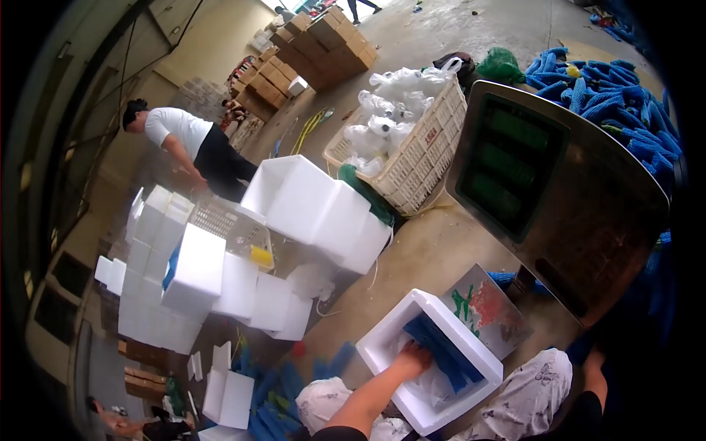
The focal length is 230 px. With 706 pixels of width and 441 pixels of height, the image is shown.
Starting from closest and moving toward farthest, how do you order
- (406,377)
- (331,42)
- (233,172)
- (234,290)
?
(406,377)
(234,290)
(233,172)
(331,42)

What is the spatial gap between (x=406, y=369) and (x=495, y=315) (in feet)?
0.940

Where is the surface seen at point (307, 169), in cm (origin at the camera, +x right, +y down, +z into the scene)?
(-10.5, -12.7, 64.2)

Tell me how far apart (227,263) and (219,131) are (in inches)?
36.53

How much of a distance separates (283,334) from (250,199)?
0.593 m

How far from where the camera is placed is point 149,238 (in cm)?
120.5

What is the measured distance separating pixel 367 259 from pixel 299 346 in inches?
21.36

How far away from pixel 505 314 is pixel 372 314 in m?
0.472

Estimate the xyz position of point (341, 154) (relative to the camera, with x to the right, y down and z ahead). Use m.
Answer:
(-0.009, -0.272, 1.027)

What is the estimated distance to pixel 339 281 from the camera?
0.948 metres

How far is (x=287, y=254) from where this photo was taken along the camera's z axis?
145.7 cm

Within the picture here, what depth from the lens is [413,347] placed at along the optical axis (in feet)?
1.754

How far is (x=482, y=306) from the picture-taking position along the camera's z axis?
1.670ft

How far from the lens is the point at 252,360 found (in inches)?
40.19

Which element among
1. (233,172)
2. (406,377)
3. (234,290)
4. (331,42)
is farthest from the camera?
(331,42)

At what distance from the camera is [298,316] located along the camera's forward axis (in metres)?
0.913

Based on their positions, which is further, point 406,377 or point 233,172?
point 233,172

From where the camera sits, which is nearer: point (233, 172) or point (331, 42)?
point (233, 172)

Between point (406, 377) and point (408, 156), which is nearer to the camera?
point (406, 377)

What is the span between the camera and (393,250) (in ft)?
2.849

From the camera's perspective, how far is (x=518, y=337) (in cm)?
39.5

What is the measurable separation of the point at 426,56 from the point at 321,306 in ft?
5.981

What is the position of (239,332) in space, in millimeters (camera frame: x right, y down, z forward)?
(-707, 806, 1258)
